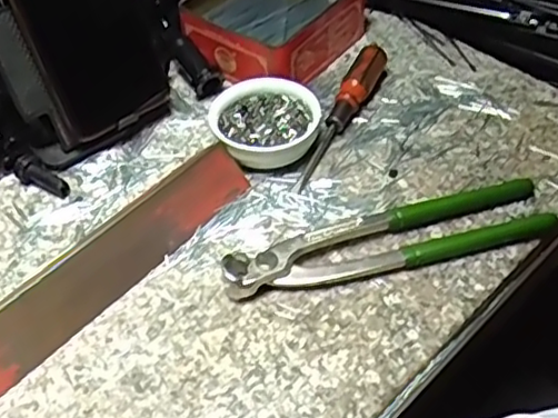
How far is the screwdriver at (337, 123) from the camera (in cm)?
47.8
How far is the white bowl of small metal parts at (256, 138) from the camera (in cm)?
46.5
